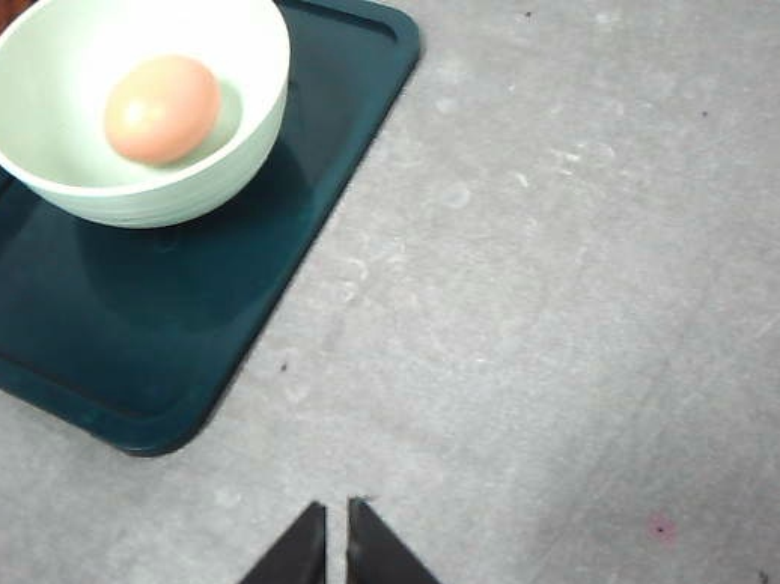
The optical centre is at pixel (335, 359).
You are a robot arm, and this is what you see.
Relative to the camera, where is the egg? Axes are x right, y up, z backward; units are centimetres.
(-7.5, 11.1, -29.9)

